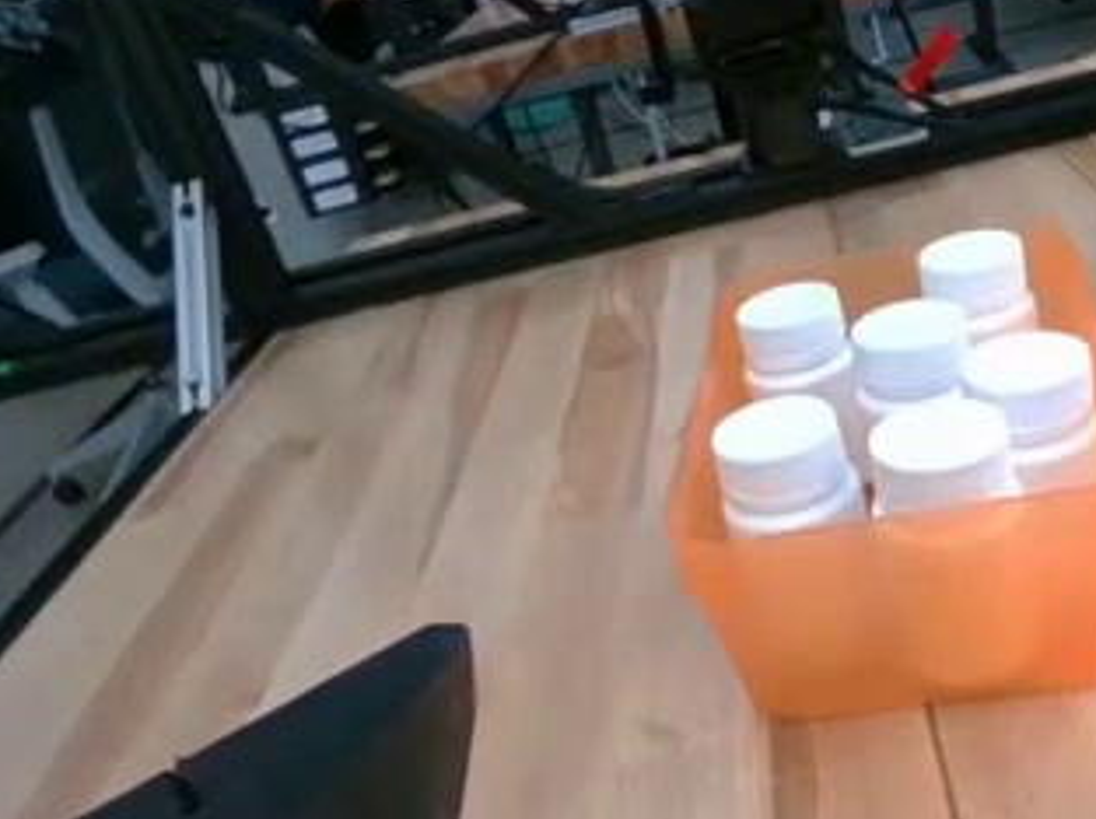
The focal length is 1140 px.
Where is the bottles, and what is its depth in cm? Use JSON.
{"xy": [908, 376], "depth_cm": 31.3}
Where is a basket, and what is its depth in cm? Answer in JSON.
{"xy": [926, 572], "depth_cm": 28.0}
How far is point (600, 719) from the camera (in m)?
0.343
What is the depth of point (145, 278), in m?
0.825
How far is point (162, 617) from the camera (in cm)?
46.3
